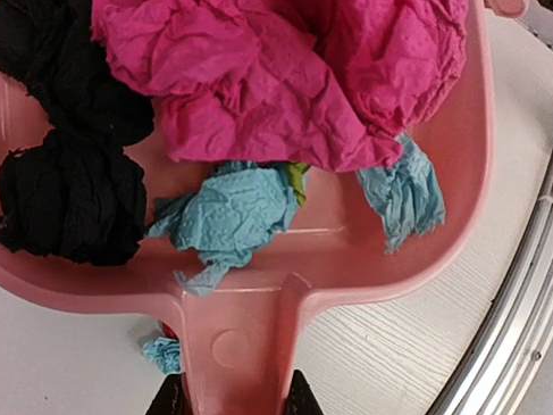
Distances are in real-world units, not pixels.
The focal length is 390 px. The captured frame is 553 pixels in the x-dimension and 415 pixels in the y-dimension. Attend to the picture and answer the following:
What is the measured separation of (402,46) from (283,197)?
0.042 meters

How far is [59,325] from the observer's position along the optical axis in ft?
1.133

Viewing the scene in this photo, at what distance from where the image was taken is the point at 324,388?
351 mm

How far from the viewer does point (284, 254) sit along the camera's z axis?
0.317 feet

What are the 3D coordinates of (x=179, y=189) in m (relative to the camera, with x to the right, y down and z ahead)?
(-0.024, -0.005, 0.096)

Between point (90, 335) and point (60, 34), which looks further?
point (90, 335)

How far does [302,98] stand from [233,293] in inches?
1.58

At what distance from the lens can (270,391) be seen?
76 mm

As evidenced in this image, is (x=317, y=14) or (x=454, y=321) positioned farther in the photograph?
(x=454, y=321)

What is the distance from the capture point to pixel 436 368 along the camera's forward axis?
0.359 metres

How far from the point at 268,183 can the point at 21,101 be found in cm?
7.0

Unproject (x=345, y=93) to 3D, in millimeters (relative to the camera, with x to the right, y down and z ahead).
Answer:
(13, -21, 70)

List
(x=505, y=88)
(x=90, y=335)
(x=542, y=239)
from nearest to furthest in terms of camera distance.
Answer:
(x=90, y=335) → (x=542, y=239) → (x=505, y=88)

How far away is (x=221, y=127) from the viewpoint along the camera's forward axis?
0.073 m

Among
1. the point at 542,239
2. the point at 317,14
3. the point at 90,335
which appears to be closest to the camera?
the point at 317,14

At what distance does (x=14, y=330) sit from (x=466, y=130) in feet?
1.455

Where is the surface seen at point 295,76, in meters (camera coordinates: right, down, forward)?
(0.004, -0.025, 0.071)

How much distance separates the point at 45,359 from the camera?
0.336 metres

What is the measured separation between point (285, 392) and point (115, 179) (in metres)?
0.059

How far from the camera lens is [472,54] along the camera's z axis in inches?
3.36

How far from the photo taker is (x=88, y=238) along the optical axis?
7.7cm

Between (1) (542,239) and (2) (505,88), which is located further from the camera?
(2) (505,88)

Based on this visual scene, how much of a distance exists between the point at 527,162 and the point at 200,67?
0.479 meters
